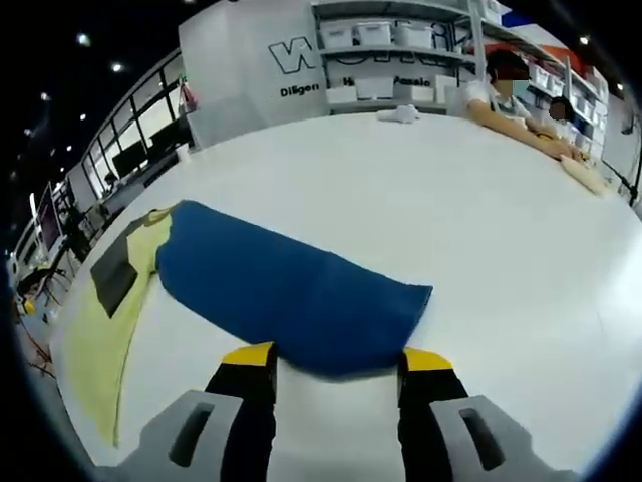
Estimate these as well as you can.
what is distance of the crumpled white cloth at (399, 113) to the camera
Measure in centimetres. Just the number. 56
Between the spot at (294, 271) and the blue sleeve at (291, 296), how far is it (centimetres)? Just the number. 3
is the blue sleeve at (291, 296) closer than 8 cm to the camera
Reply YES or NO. NO
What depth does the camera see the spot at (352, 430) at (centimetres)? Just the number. 9
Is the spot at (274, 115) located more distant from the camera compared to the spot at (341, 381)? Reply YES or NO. YES
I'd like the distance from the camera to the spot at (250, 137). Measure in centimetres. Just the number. 74
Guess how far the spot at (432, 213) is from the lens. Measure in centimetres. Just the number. 21
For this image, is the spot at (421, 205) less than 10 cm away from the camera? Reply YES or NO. NO
